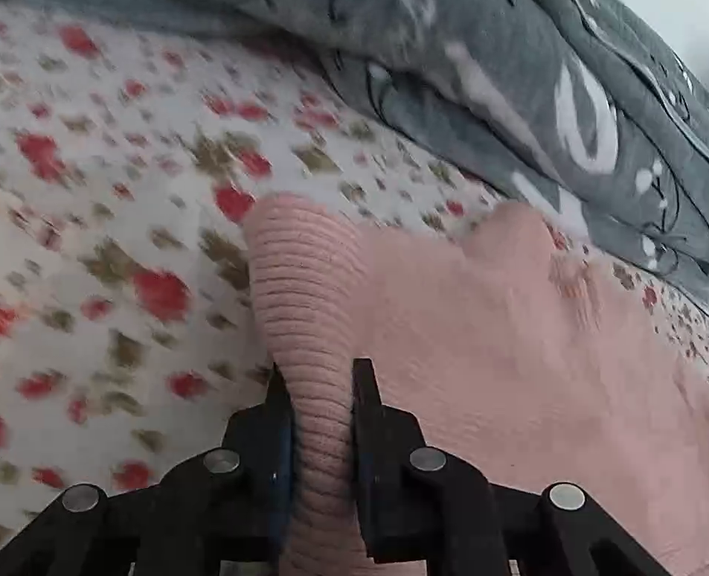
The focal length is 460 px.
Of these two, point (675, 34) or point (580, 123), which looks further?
point (675, 34)

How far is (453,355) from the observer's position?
0.183 metres

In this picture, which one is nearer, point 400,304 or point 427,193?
point 400,304

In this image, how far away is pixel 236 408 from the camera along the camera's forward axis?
0.136 meters

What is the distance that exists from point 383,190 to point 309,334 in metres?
0.163

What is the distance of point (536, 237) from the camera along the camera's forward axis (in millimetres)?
247

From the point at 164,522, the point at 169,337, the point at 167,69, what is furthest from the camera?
the point at 167,69

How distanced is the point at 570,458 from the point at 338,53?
28.4 cm

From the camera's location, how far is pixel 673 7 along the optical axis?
494 mm

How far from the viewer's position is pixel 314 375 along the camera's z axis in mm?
103

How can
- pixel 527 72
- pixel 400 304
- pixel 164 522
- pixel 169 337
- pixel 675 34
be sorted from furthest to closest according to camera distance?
pixel 675 34 → pixel 527 72 → pixel 400 304 → pixel 169 337 → pixel 164 522

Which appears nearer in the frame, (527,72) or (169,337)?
(169,337)

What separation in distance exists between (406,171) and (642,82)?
0.243m

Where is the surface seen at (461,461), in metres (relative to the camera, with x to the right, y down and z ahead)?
(0.020, 0.032, 0.079)

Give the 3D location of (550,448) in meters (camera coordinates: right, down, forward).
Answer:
(0.083, 0.068, 0.173)

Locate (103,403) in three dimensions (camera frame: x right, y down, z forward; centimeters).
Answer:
(-6.9, 3.3, 11.1)

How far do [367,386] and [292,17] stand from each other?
9.27 inches

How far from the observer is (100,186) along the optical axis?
6.17 inches

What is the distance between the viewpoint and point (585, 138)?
298 millimetres

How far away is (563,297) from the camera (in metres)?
0.260

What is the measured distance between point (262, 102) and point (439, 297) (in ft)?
0.508

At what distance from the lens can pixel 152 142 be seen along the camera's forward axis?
190 mm
